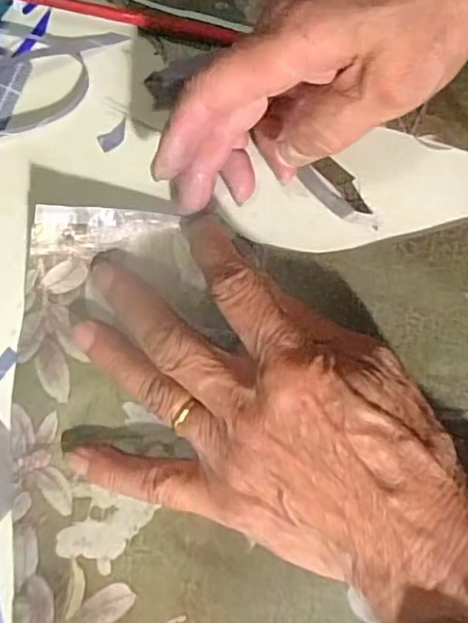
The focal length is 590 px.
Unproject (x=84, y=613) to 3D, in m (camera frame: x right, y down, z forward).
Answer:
(-0.062, 0.121, 0.263)

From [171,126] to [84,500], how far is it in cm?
16.6

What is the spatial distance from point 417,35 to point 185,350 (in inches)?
5.87

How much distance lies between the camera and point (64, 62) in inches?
11.53

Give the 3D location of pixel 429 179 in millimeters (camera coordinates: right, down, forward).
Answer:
(96, -67, 292)

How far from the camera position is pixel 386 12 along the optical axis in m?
0.20

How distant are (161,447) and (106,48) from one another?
0.660 ft

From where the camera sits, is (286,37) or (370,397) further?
(370,397)

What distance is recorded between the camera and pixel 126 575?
26.7 cm

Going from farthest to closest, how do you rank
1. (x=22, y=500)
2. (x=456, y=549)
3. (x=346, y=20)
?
(x=22, y=500)
(x=456, y=549)
(x=346, y=20)

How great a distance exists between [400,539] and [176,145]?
171mm

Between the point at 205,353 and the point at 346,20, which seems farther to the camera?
the point at 205,353

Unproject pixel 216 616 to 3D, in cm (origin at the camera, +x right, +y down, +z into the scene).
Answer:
(-0.8, 12.1, 26.4)

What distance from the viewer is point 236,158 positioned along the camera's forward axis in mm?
273

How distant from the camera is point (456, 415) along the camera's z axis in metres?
0.28

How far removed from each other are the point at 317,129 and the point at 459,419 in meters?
0.14

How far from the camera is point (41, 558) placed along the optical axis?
265 millimetres

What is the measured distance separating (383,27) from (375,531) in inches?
7.07

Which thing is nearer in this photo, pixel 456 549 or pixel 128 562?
pixel 456 549

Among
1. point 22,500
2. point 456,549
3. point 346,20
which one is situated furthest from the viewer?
point 22,500

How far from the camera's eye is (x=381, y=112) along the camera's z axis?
21.9 centimetres

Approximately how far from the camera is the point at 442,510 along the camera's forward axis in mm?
227

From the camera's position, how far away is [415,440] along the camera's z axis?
23.2cm
